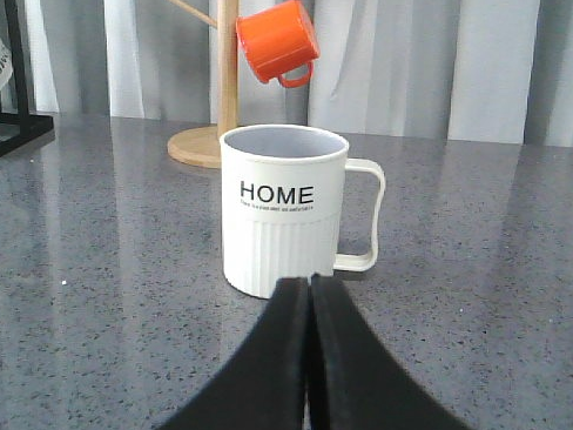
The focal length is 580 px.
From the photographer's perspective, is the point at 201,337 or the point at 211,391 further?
the point at 201,337

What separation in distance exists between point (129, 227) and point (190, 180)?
0.386 ft

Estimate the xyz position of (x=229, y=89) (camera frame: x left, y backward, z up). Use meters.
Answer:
(0.062, -0.627, 0.137)

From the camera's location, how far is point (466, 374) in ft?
1.031

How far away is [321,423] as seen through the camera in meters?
0.067

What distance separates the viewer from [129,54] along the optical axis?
751mm

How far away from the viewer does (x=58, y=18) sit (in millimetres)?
757

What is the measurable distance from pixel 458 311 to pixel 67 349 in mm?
232

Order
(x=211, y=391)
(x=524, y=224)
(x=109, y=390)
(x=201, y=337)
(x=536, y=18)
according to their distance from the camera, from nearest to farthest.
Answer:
(x=211, y=391), (x=109, y=390), (x=201, y=337), (x=524, y=224), (x=536, y=18)

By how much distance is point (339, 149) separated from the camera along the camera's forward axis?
380 mm

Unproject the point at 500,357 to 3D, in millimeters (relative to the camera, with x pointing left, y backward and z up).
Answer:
(-120, -328, -80)

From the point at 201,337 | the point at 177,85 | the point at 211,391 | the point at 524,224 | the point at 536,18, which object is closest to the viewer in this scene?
the point at 211,391

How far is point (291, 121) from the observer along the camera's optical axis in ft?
2.548

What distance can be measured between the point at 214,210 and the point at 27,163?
0.736ft

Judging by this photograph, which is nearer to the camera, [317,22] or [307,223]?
[307,223]

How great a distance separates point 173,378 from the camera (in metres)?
0.303

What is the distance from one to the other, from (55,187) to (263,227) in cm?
27.5

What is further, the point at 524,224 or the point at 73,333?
the point at 524,224

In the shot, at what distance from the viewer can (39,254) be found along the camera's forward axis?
420mm

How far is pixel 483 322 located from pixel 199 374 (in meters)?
0.175

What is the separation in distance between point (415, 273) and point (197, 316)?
15.8cm

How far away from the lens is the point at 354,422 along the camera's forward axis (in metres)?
0.066

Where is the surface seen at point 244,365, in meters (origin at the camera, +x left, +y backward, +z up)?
(0.006, -0.083, -0.021)
